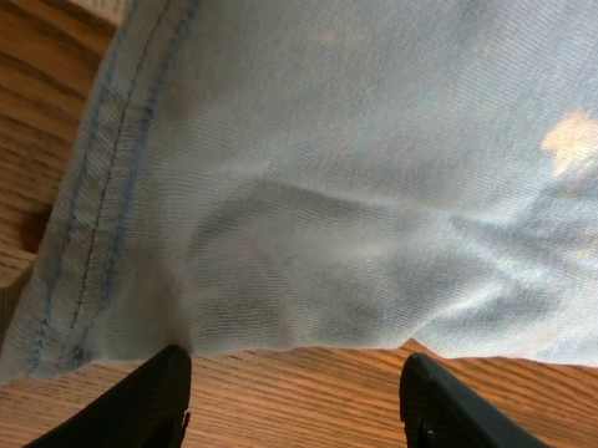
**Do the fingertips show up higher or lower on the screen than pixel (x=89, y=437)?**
higher

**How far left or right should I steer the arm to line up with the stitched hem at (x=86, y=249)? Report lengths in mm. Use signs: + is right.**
-52

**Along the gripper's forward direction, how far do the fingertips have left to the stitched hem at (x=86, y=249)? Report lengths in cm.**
1.7

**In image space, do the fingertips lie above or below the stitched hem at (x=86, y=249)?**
below

